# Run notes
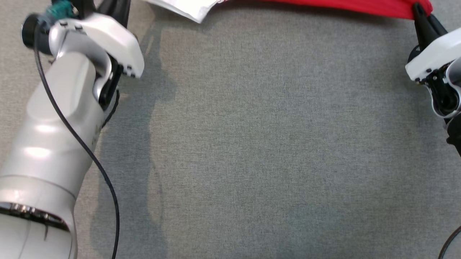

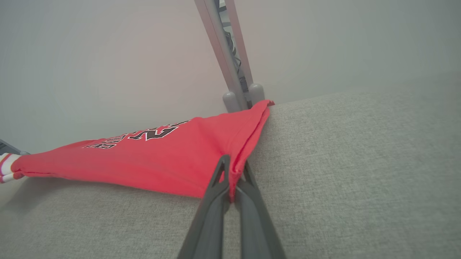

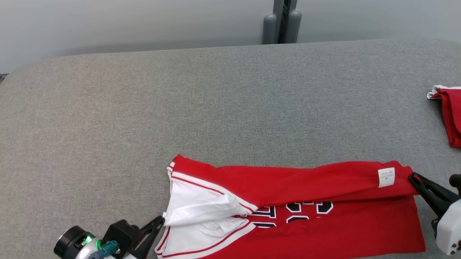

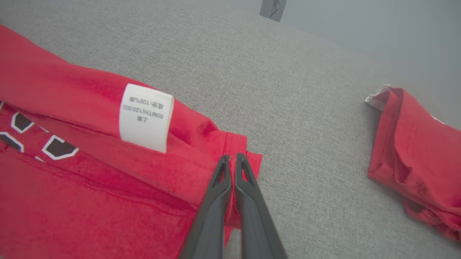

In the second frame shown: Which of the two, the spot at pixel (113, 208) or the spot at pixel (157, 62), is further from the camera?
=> spot at pixel (157, 62)
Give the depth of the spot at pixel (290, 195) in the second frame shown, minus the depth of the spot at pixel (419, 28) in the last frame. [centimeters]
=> -29.6
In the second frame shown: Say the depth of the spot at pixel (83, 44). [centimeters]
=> 43.3
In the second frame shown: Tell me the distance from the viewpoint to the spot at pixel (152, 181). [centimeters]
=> 16.1
